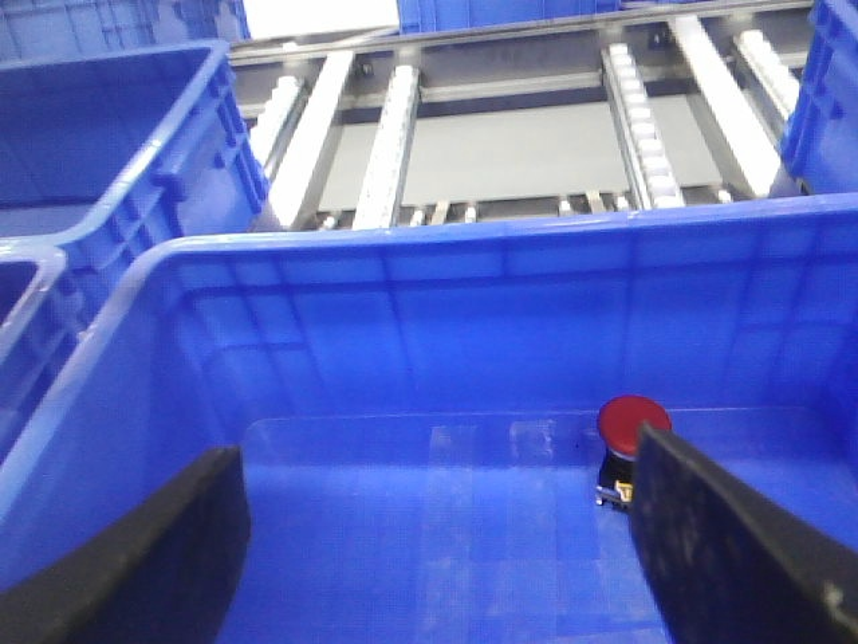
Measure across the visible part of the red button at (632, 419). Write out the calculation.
Real span ≈ 3.6 cm
Endpoints: (605, 440), (656, 403)
Apparent span = √((656 - 605)² + (440 - 403)²) = 63 px
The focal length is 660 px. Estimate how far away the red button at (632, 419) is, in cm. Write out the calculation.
Distance = focal length × real span / apparent span = 660 × 3.6 / 63 = 37.7 cm
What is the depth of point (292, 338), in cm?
43.1
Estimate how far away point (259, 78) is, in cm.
101.1
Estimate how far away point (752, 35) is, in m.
0.912
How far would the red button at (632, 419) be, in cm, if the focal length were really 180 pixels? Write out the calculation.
Distance = focal length × real span / apparent span = 180 × 3.6 / 63 = 10.3 cm
